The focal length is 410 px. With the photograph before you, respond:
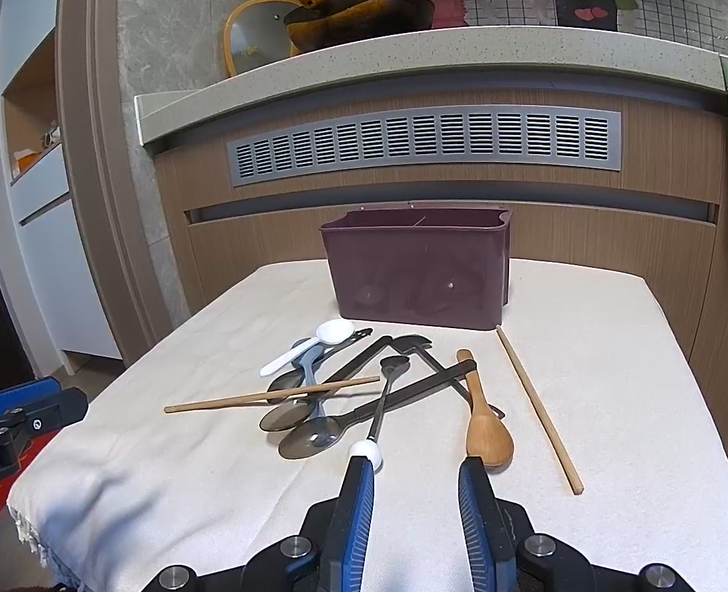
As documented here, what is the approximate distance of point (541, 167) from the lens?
0.472 metres

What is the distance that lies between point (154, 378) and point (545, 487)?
1.277ft

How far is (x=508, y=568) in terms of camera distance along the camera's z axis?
0.203 ft

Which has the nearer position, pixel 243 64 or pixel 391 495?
pixel 391 495

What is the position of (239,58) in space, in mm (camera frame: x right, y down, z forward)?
(-311, -582, 834)

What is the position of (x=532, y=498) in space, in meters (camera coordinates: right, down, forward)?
(0.094, 0.113, 0.195)

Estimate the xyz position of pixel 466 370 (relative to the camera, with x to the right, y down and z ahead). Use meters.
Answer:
(0.081, 0.058, 0.310)

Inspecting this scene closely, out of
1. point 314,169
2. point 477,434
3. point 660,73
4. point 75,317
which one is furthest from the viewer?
point 75,317

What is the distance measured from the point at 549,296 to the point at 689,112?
32.4cm

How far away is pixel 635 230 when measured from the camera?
0.447 metres

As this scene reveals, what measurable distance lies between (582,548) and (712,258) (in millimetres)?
478

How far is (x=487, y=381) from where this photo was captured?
30.5cm

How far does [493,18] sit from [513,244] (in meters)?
0.749

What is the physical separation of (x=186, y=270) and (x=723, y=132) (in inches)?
37.07

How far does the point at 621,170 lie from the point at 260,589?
21.68 inches

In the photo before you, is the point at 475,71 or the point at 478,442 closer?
the point at 478,442

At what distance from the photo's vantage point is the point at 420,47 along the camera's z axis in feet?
1.469

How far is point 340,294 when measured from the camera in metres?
0.444

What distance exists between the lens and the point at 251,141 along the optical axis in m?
0.617

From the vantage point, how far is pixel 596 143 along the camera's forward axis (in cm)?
43.0

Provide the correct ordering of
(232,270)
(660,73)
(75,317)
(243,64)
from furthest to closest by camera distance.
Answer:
(75,317), (243,64), (232,270), (660,73)

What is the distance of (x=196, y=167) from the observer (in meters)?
0.678

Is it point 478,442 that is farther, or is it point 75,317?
point 75,317
